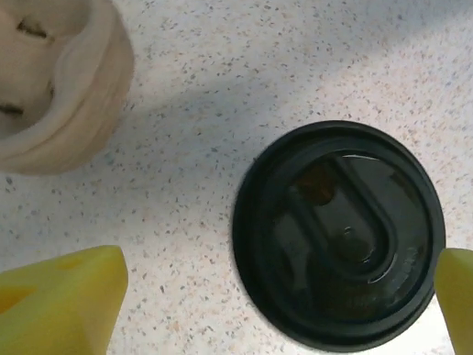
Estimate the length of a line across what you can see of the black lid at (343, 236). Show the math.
True size ≈ 8.8 cm
Endpoints: (233, 236), (445, 236)
Size in the image = 445 - 233 = 212 px
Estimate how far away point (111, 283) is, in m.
0.086
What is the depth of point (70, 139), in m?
0.169
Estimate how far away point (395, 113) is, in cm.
27.7
